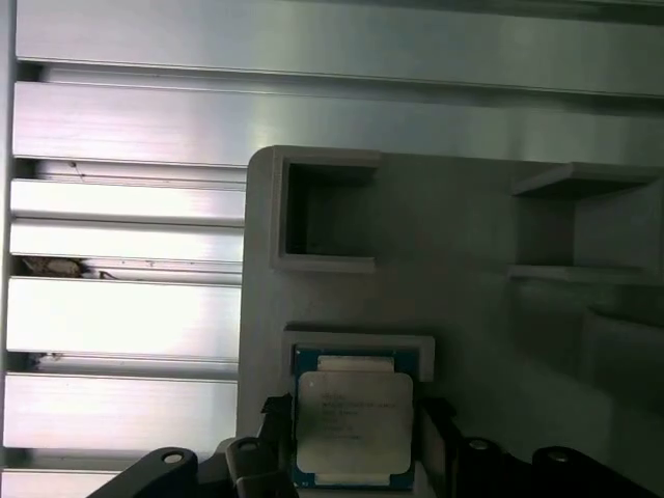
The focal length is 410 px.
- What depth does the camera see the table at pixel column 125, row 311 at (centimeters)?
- Depth: 16.9 cm.
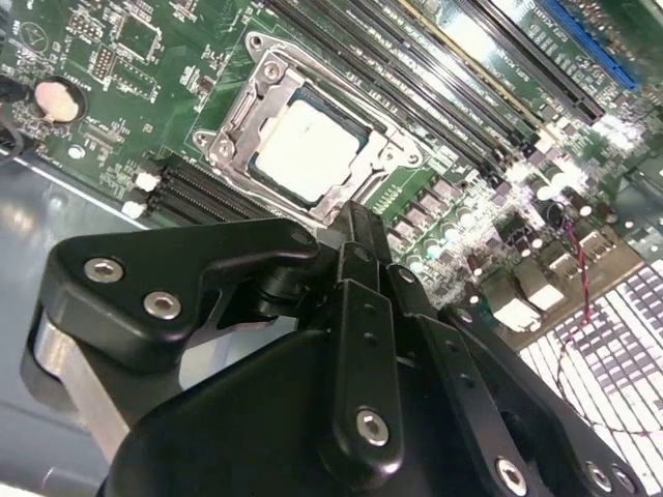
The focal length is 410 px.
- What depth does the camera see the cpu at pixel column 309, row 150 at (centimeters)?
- Depth: 20.7 cm.
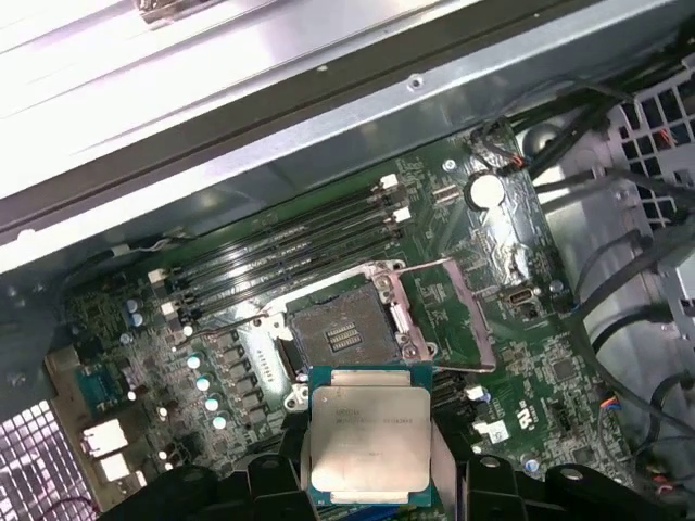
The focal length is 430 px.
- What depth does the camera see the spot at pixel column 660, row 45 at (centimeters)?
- Depth: 24.3 cm.
